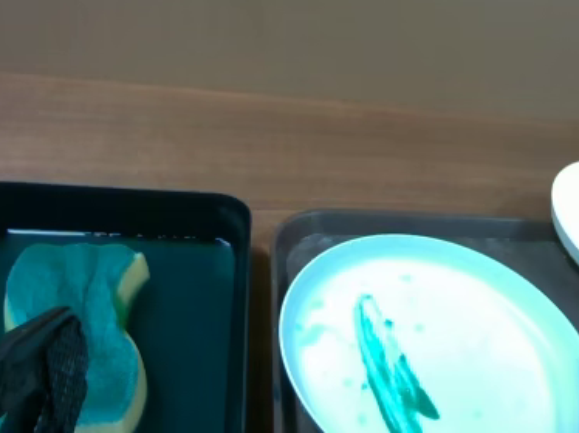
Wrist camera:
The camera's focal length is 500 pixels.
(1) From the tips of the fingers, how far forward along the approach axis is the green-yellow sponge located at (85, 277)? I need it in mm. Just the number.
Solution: 149
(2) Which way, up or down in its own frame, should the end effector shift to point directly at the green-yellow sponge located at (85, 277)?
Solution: down
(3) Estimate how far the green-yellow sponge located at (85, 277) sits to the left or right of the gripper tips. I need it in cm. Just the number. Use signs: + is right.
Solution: -14.0
